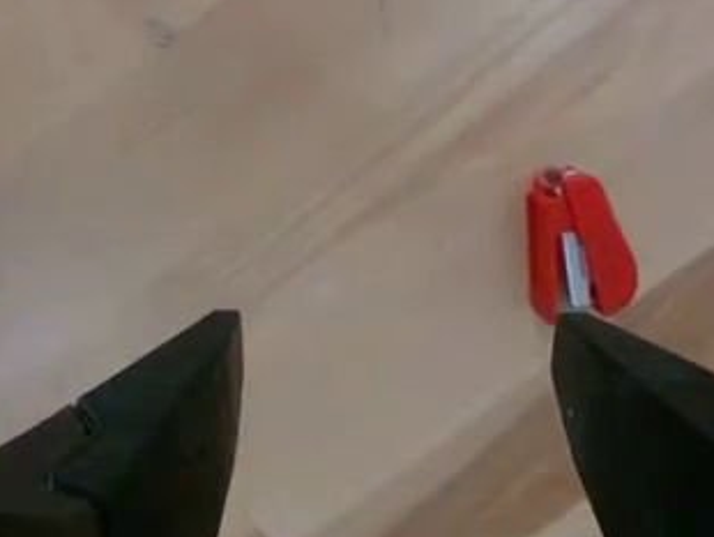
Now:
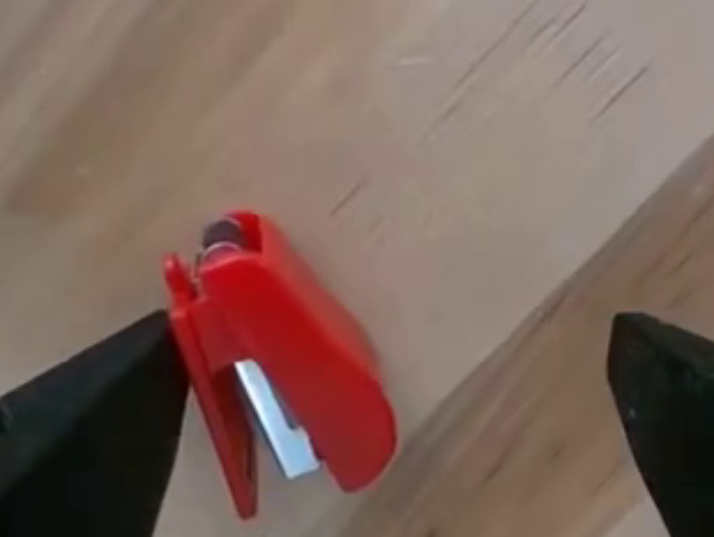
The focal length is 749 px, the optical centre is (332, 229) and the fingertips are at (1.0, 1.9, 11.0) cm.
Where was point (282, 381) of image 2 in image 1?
[589, 253]
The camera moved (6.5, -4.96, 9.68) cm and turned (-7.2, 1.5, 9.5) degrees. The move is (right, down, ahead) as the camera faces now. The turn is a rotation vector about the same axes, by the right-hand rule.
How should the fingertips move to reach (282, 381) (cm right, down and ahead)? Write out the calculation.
Same point in image 1: (589, 253)
Lens distortion: small
With the camera's turn undone = (589, 253) rotated by (7.2, -1.5, -9.5) degrees = (562, 118)
Shift in x = 562 - 282 = 280 px
Pixels from centre = 562 - 332 = 230 px
Depth = (focal length * move right - pixels from centre * move ahead) / shift = (749 * 6.5 - 230 * 9.68) / 280 = (4868.5 - 2226.4) / 280 = 2642.1 / 280 = 9.4 cm
Right of the camera = (x - centre x) * depth / focal length = (282 - 332) * 9.4 / 749 = -0.6 cm
Down from the camera = (y - centre y) * depth / focal length = (381 - 229) * 9.4 / 749 = 1.9 cm
From the fingertips = (right, down, depth) - fingertips = (-0.6, 1.9, 9.4) - (1.0, 1.9, 11.0) = (-1.6, 0.0, -1.6) cm
If I closed now, would that point be between the fingertips? yes
